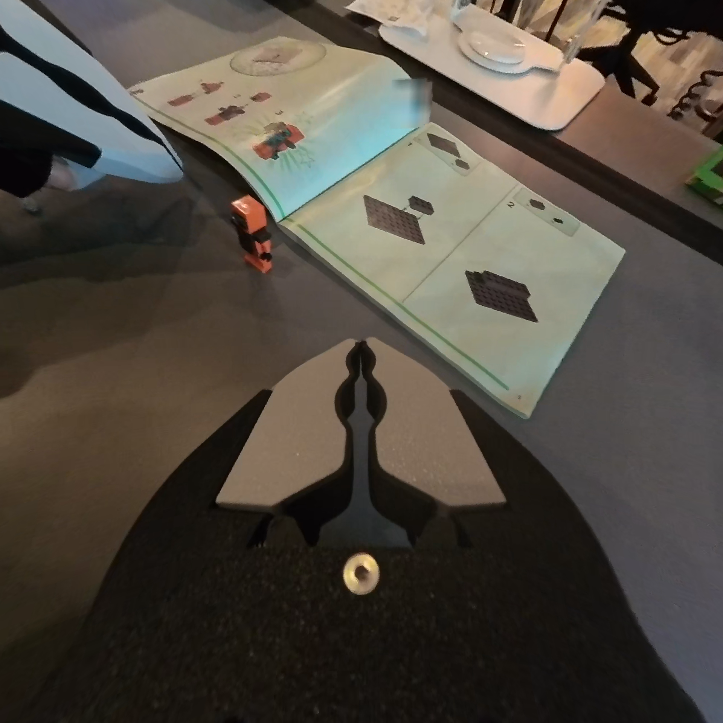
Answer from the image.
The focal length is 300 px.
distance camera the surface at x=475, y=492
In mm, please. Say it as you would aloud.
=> sixty-six millimetres
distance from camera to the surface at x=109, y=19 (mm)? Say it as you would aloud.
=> two hundred eighty-three millimetres
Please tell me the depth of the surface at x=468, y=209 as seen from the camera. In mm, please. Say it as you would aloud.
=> two hundred thirty-three millimetres
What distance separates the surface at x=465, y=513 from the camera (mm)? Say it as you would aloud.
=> sixty-three millimetres
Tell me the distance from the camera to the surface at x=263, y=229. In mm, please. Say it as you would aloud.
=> one hundred seventy millimetres
